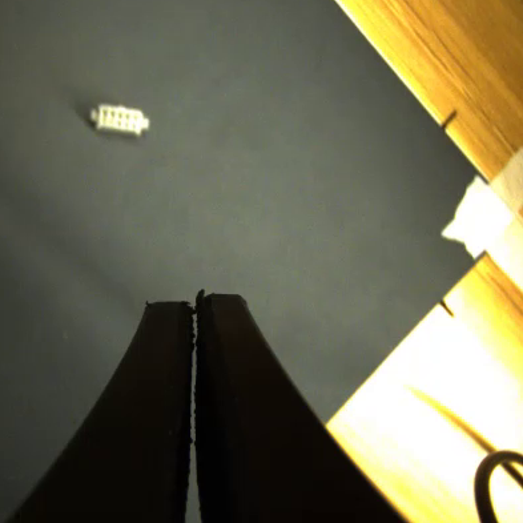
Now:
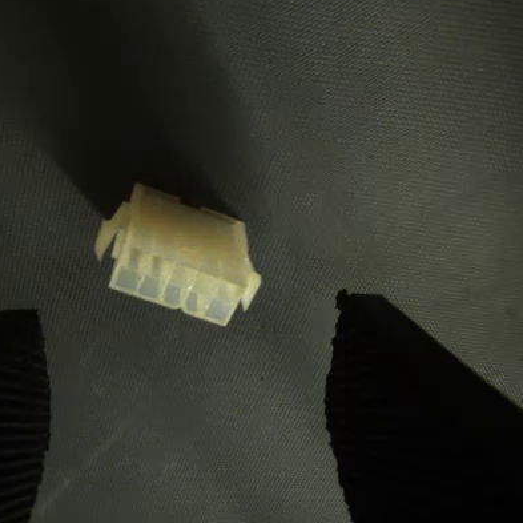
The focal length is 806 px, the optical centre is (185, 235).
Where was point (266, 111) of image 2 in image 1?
[106, 34]
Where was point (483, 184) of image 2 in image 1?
[203, 48]
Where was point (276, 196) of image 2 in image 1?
[120, 71]
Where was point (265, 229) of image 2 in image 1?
[120, 88]
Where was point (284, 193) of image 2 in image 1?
[123, 69]
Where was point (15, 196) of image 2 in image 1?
[9, 93]
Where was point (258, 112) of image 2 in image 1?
[103, 35]
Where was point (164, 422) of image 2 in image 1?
[100, 202]
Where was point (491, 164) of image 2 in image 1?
[202, 39]
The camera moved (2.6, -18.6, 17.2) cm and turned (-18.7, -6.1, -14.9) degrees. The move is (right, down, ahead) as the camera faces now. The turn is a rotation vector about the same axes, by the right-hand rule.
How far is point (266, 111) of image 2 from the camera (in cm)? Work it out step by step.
In image 1: (106, 34)
Lens distortion: small
Without the rotation = (106, 34) rotated by (18.7, 6.1, 14.9) degrees = (287, -284)
Disparity in y = -284 - 111 = -395 px
Pixels from centre = -284 - 235 = -519 px
Depth = (focal length × move down - pixels from centre × move ahead) / disparity = (806 × (-18.6) - (-519) × 17.2) / (-395) = (-14991.6 - (-8926.8)) / (-395) = -6064.8 / (-395) = 15.4 cm
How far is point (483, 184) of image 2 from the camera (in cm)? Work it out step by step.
In image 1: (203, 48)
Lens distortion: small
Without the rotation = (203, 48) rotated by (18.7, 6.1, 14.9) degrees = (391, -240)
Disparity in y = -240 - 184 = -424 px
Pixels from centre = -240 - 235 = -475 px
Depth = (focal length × move down - pixels from centre × move ahead) / disparity = (806 × (-18.6) - (-475) × 17.2) / (-424) = (-14991.6 - (-8170)) / (-424) = -6821.6 / (-424) = 16.1 cm
